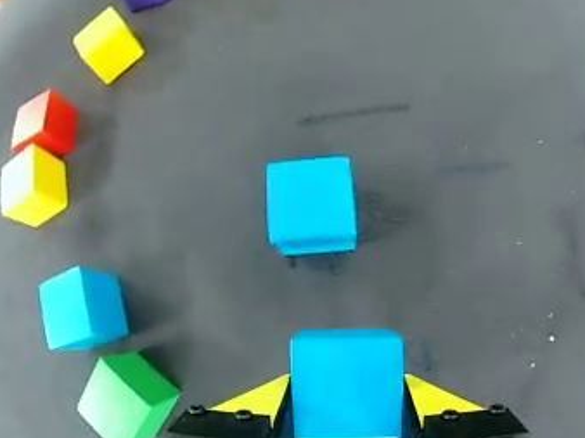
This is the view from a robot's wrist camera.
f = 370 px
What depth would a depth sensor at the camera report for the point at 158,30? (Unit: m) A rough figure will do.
Roughly 0.21 m from the viewpoint.
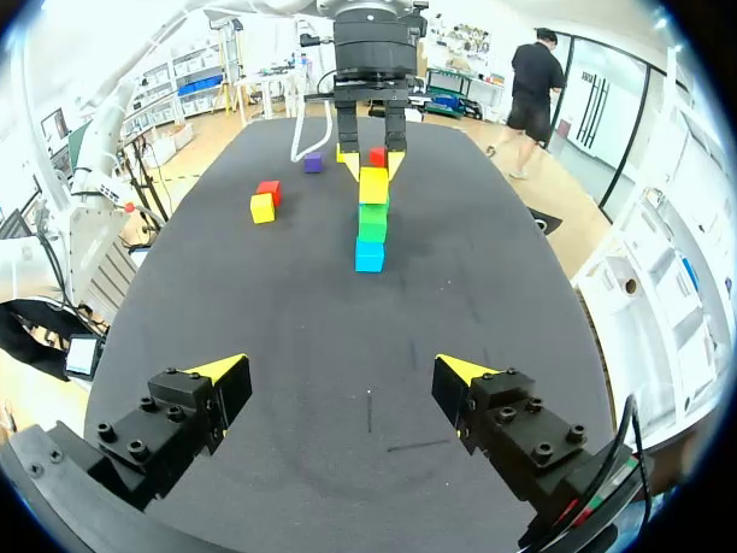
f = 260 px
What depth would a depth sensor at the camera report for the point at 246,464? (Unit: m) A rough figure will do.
Roughly 0.16 m from the viewpoint.
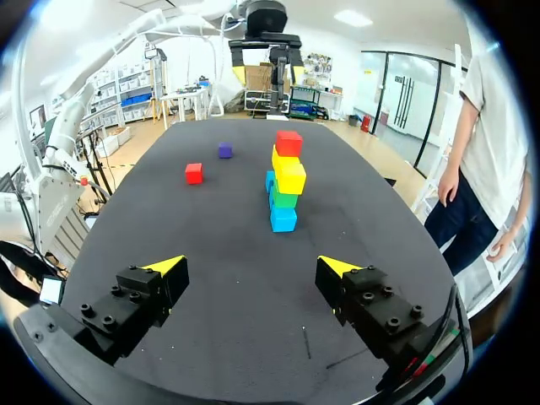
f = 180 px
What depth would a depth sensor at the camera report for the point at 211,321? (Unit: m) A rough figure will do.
Roughly 0.15 m from the viewpoint.
